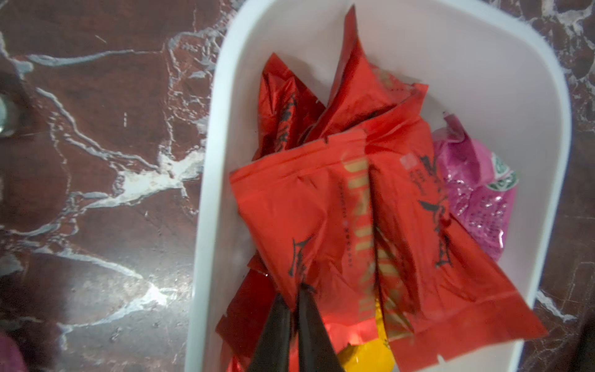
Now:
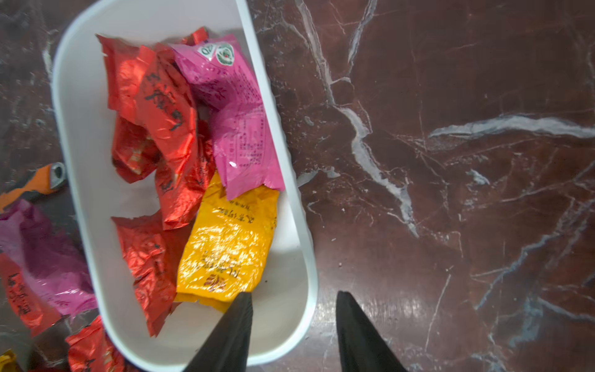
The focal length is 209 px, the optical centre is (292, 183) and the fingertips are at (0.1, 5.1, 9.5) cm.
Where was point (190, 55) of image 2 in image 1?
[484, 161]
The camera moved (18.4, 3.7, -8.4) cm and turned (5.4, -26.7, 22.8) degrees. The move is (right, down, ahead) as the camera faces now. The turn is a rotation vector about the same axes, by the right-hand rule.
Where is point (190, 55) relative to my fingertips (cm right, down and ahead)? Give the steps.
Same point in image 1: (484, 161)
Lens distortion: small
Without the rotation = (484, 161) rotated by (-5.4, 26.7, -22.8) degrees = (758, 0)
Shift in x = 758 - 190 = 568 px
Pixels from centre = 758 - 292 = 466 px
Depth = (focal length * move right - pixels from centre * move ahead) / shift = (209 * 18.4 - 466 * (-8.4)) / 568 = (3845.6 - (-3914.4)) / 568 = 7760 / 568 = 13.7 cm
Right of the camera ~ -6.7 cm
Down from the camera ~ -7.8 cm
From the fingertips = (right, down, depth) - fingertips = (-6.7, -7.8, 13.7) - (0.1, 5.1, 9.5) = (-6.8, -12.9, 4.2) cm
Would closing now pinch that exact spot? no
